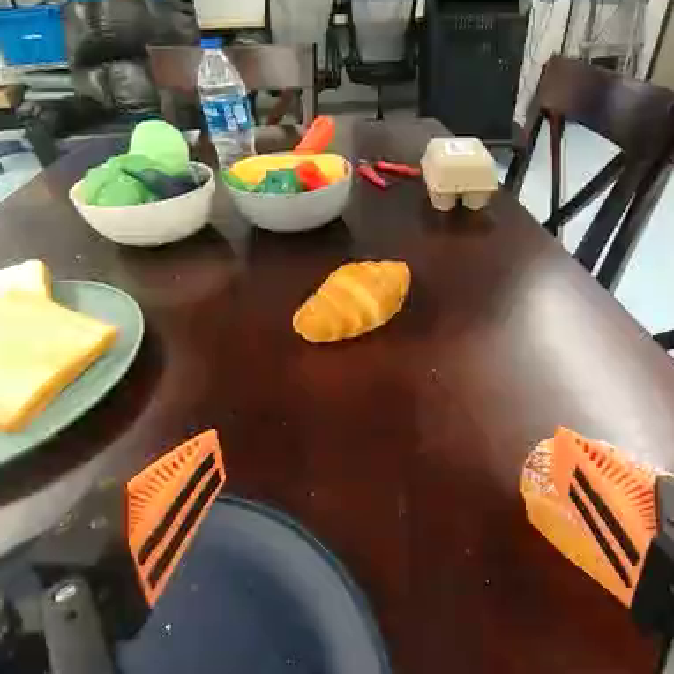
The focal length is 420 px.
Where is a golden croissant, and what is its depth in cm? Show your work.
Location: (360, 295)
Endpoints: (329, 277), (378, 325)
Size in pixels = √((378 - 329)² + (325 - 277)²) = 69 px
Physical size ≈ 6.5 cm
Depth = focal length × physical size / size in pixels = 420 × 6.5 / 69 = 39.6 cm
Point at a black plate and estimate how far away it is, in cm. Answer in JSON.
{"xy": [258, 662], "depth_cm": 19.3}
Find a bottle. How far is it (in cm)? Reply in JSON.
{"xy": [223, 94], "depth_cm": 48.7}
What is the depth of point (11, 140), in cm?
293.5
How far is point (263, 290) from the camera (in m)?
0.429
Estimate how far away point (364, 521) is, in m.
0.246
